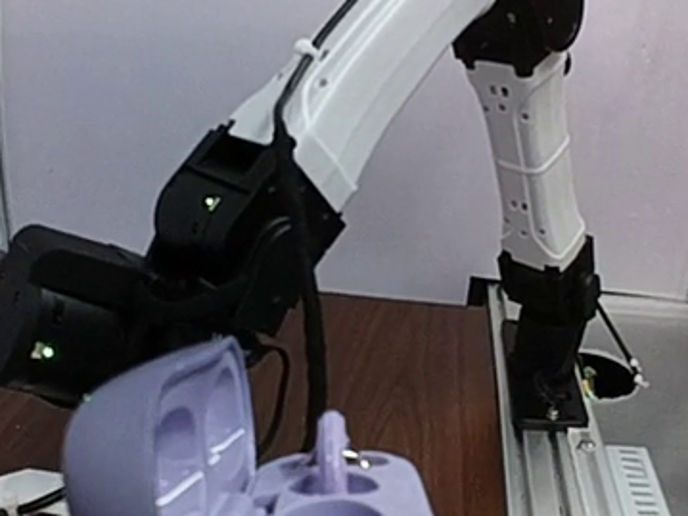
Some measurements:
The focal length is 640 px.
Input: which is nearer, the point at column 508, row 417 or the lavender earbud seen at column 330, row 447
A: the lavender earbud seen at column 330, row 447 B: the point at column 508, row 417
Output: A
Input: Along the viewing direction, how far away is the point at column 453, row 83?
A: 1518 mm B: 752 mm C: 372 mm
Output: B
Input: What's the z-distance of the point at column 602, row 43 from the camera?
A: 699 mm B: 1012 mm
Output: A
Input: Work out which of the point at column 204, row 359 and the point at column 119, row 256 is closer to the camera.
A: the point at column 204, row 359 B: the point at column 119, row 256
Output: A
Input: how far away is the point at column 418, row 501 from the camera in this shot
A: 43 mm B: 21 mm C: 85 mm D: 11 mm
Output: C
Input: Give me the range from the camera to the point at column 240, row 75.
A: 440 mm B: 789 mm C: 1415 mm D: 2537 mm
Output: B
Input: How far is the point at column 453, row 83 from the point at column 602, row 43?
A: 191 mm B: 125 mm C: 81 mm
Output: A
